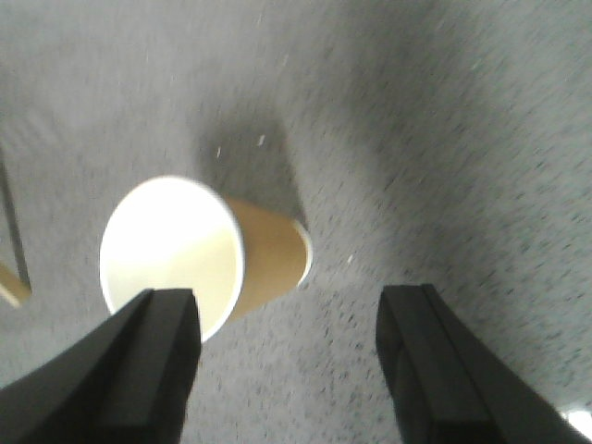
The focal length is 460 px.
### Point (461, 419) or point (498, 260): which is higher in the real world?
point (461, 419)

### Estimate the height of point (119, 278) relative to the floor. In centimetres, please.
12.6

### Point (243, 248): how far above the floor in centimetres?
12.4

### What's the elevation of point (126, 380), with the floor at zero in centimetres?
25.0

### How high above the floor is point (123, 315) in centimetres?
23.9

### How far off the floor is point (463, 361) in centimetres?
22.3

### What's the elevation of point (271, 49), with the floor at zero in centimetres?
0.0

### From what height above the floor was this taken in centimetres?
31.6

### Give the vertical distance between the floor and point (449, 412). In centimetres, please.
23.7

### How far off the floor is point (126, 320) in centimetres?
24.1

